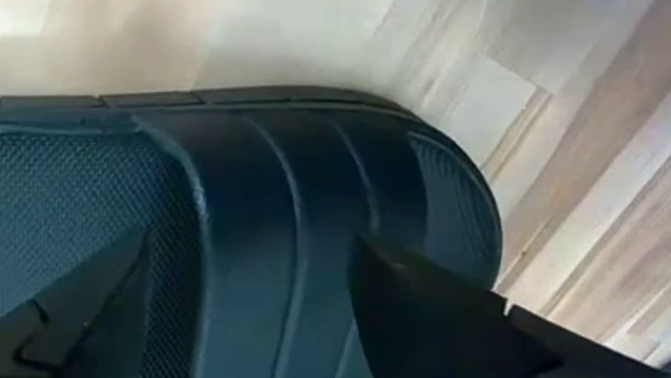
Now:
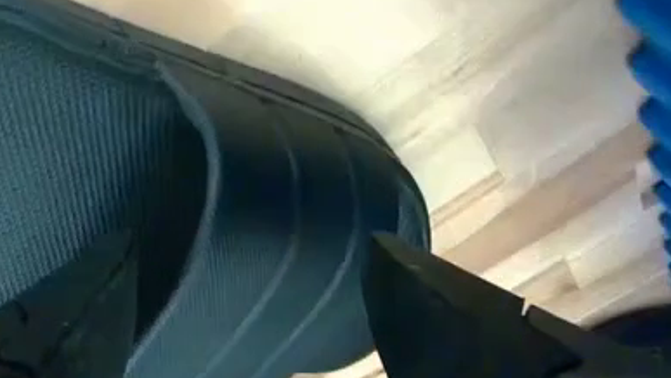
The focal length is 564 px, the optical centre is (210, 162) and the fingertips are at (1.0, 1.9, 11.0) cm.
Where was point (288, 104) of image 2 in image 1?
[264, 107]
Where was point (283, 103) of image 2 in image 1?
[258, 108]
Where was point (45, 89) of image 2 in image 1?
[51, 172]
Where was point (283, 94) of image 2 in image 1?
[258, 100]
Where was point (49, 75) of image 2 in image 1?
[49, 160]
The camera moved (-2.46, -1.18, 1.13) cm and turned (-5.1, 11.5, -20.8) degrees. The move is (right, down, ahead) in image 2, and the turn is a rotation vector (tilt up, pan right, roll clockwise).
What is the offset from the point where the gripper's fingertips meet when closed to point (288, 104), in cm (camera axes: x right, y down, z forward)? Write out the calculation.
Match in image 1: (264, 107)
Lens distortion: small
With the camera's turn undone = (264, 107) rotated by (5.1, -11.5, 20.8) degrees = (178, 60)
Disparity in x = 178 - 288 = -110 px
Pixels from centre = 178 - 210 = -32 px
Depth = (focal length · move right - pixels from centre · move ahead) / disparity = (564 · (-2.46) - (-32) · 1.13) / (-110) = (-1387.44 - (-36.16)) / (-110) = -1351.28 / (-110) = 12.3 cm
Right of the camera = (x - centre x) · depth / focal length = (288 - 210) · 12.3 / 564 = 1.7 cm
Down from the camera = (y - centre y) · depth / focal length = (104 - 162) · 12.3 / 564 = -1.3 cm
Offset = (right, down, depth) - fingertips = (1.7, -1.3, 12.3) - (1.0, 1.9, 11.0) = (0.7, -3.2, 1.3) cm
Between the fingers? no
